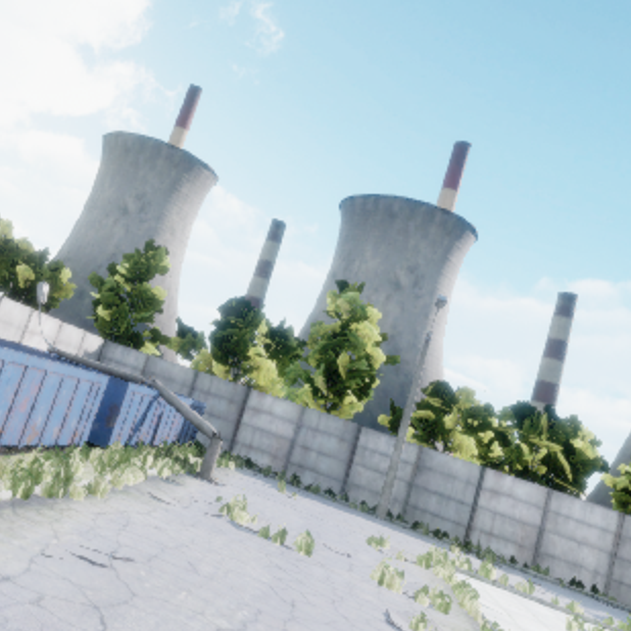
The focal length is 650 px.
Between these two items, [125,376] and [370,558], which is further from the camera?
[125,376]

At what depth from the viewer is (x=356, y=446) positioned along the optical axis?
3352 centimetres

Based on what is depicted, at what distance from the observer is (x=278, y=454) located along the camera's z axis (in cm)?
3364

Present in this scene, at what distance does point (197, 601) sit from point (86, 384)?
362 inches

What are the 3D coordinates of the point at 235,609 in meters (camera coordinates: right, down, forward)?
(-1.25, 4.23, 9.76)

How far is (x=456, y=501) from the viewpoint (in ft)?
108

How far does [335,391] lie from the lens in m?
35.7

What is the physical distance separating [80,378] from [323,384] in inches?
759

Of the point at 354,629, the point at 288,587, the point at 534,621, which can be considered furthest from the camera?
the point at 534,621

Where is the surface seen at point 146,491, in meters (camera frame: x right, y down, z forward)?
(-4.36, 4.39, 16.28)

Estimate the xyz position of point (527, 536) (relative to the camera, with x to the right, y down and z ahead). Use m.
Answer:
(9.07, 9.77, 32.67)

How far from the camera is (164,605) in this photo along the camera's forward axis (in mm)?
8696

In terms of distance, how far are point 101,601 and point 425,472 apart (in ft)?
87.7

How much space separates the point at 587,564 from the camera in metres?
32.4

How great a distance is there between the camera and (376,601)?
1399 centimetres

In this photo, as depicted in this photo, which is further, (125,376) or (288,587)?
(125,376)

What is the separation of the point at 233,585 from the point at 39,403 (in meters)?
6.74

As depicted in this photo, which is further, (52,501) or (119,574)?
(52,501)

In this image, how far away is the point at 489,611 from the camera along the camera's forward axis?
1784cm

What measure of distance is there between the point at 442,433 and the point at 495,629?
21449 mm

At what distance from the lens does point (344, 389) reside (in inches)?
1360

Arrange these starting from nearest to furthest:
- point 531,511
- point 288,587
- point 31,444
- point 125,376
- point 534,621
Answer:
point 288,587
point 31,444
point 534,621
point 125,376
point 531,511

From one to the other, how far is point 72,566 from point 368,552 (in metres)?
12.8
